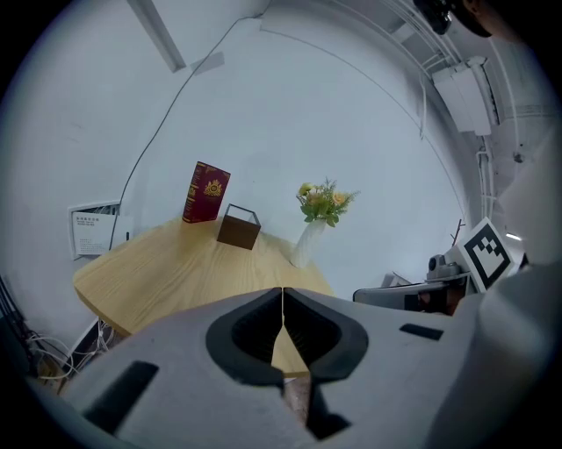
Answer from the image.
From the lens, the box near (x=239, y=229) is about 420 mm away.
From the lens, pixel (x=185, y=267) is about 247 mm away.
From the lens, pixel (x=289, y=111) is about 570 mm away.
